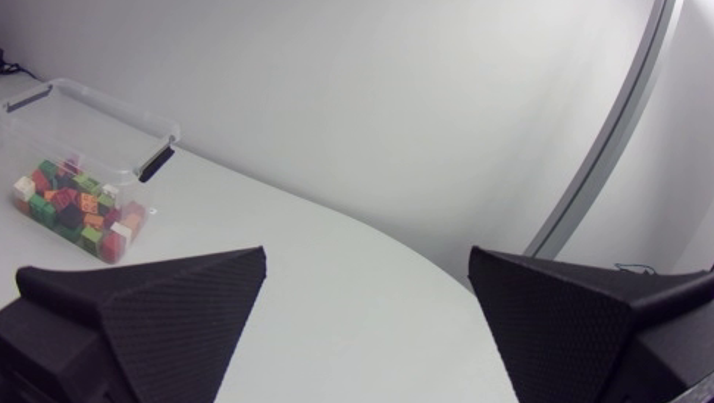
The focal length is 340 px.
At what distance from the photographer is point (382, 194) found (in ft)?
2.76

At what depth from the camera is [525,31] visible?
0.65m

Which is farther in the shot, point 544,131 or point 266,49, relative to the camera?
point 544,131

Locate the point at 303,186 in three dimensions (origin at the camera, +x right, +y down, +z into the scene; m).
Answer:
(-0.133, -0.037, 0.820)

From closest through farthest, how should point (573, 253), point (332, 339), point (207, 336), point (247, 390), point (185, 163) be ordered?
point (207, 336), point (247, 390), point (332, 339), point (185, 163), point (573, 253)

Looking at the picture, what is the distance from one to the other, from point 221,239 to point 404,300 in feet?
1.21

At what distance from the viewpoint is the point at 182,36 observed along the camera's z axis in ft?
2.06

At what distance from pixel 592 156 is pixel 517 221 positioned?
0.36m

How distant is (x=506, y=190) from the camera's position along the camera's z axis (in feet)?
2.79

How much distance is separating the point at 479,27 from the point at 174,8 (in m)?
0.71

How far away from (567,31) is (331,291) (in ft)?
2.71

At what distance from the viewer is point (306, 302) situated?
20.93 inches

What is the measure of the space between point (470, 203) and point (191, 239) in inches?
26.89

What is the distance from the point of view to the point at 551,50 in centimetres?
66.9

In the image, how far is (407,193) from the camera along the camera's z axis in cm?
84.2

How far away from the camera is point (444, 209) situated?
2.854 feet

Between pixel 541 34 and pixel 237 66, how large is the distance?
731 mm

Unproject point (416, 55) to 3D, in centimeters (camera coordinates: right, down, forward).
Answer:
(13.0, -32.1, 67.9)

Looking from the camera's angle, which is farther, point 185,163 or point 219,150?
point 219,150

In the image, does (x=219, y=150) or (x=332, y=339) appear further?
(x=219, y=150)

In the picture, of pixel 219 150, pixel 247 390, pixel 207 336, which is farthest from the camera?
pixel 219 150

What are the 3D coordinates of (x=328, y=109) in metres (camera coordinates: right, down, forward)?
(-0.066, -0.206, 0.732)

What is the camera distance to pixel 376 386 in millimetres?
437
